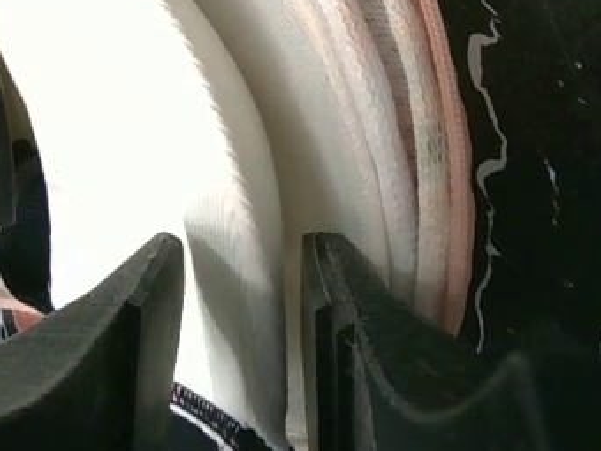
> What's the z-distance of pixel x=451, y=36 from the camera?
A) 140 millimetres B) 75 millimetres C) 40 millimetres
A)
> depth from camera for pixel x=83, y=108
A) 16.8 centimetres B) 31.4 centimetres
A)
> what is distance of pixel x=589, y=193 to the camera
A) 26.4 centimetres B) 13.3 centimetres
B)
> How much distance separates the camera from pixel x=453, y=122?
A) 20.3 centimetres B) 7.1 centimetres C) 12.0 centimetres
C)
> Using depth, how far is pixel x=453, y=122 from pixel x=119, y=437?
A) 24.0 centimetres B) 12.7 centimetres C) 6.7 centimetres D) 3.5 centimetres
C)
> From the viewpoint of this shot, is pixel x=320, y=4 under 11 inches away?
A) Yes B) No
A)
